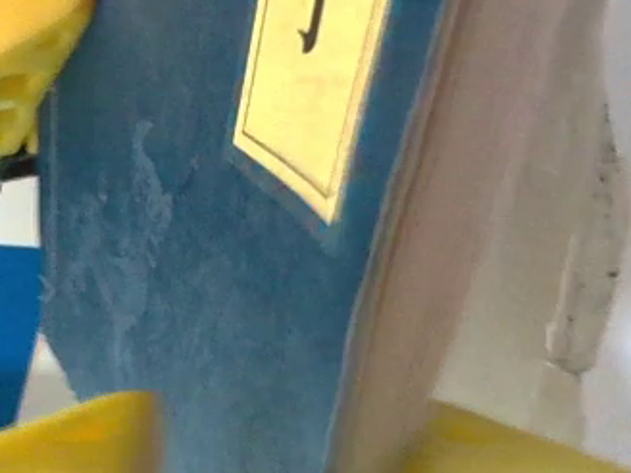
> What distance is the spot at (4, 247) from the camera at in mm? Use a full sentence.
The scene depth at the spot at (4, 247) is 691mm.
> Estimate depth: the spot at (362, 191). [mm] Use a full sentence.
The range from the camera to the spot at (362, 191) is 71mm.
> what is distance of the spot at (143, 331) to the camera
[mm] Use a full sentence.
The spot at (143, 331) has a depth from the camera of 132mm.
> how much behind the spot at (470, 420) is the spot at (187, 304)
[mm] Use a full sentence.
The range offset of the spot at (187, 304) beyond the spot at (470, 420) is 27mm.
